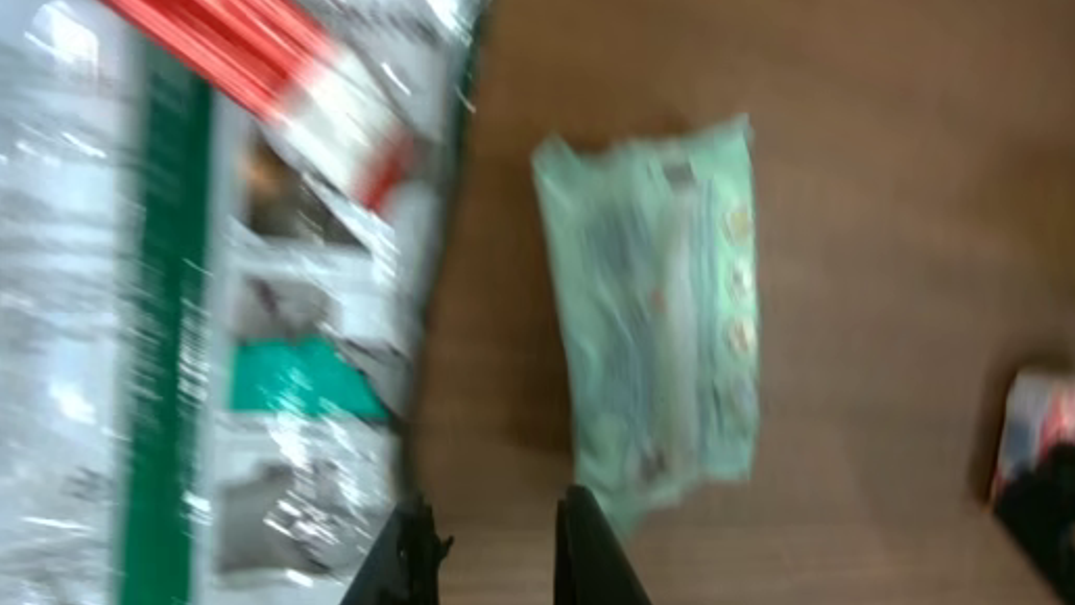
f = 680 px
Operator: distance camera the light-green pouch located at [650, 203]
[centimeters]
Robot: 20 cm
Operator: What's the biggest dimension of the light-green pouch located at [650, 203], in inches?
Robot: 5 in
